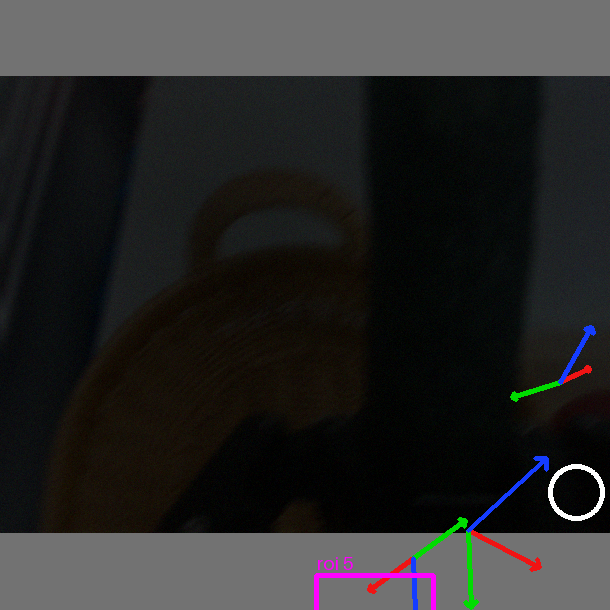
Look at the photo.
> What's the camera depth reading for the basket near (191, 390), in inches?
That's 15.4 in.
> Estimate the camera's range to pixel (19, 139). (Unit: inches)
The depth is 17.4 in.
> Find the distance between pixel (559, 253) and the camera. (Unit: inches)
The camera is 16.4 in from pixel (559, 253).
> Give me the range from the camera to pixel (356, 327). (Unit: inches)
15.4 in, roughly.
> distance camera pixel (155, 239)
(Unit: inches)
The depth is 18.2 in.
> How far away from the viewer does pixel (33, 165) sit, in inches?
17.8 in from the camera.
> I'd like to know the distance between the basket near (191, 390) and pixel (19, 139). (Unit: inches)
The distance is about 9.3 in.
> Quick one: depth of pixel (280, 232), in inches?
Roughly 17.7 in.
